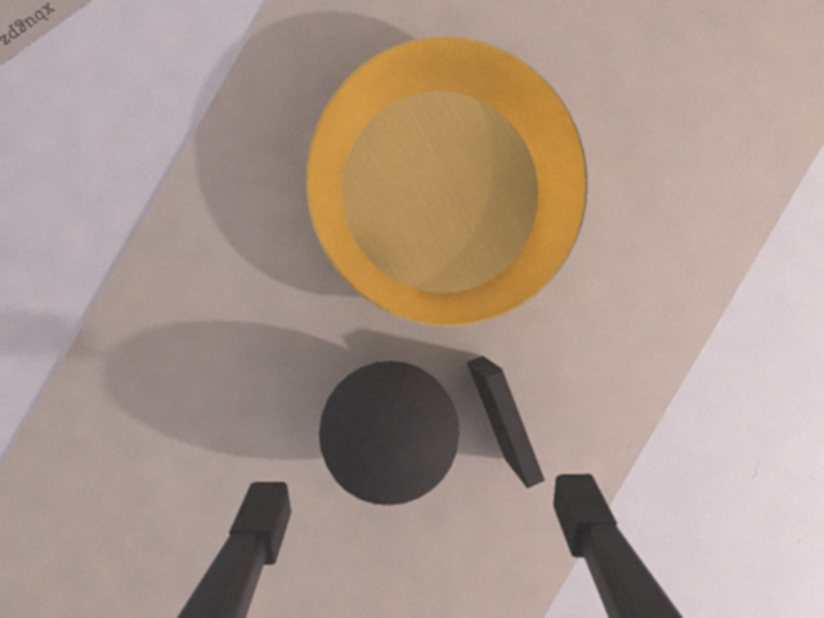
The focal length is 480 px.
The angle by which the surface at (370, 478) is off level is 25°.
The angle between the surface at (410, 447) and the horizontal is 12°.
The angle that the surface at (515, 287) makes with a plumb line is 30°.
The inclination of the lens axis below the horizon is 83°.
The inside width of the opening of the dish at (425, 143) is 11cm.
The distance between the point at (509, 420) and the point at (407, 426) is 5cm.
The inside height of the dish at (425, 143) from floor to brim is 2cm.
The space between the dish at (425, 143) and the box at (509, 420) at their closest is 2cm.
